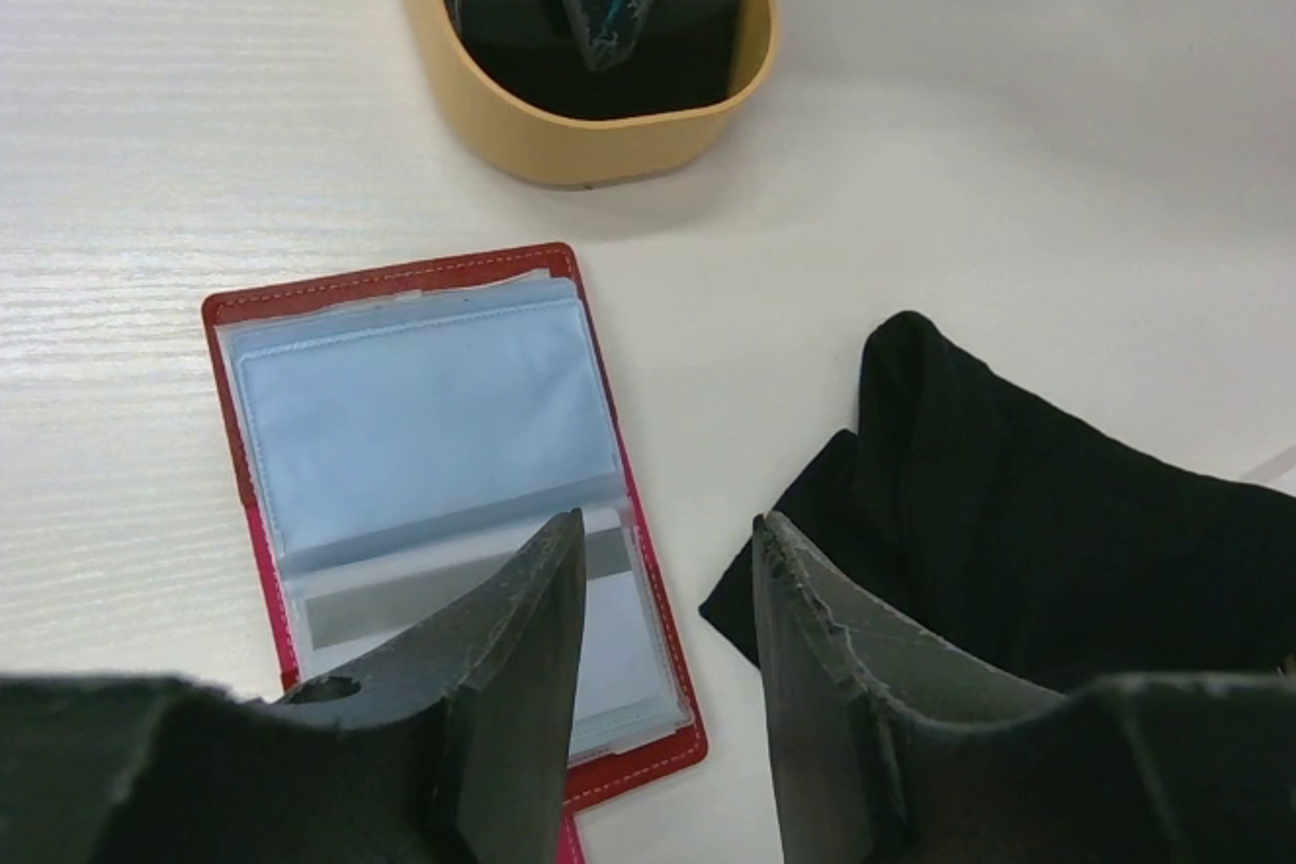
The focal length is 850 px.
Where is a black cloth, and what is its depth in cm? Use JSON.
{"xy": [1085, 561], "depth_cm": 26.4}
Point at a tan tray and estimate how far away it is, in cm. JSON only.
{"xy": [561, 151], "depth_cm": 24.0}
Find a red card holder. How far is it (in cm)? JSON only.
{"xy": [614, 773], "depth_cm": 22.9}
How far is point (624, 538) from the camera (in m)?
0.241
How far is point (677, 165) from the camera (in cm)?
27.2
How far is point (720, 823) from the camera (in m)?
0.243
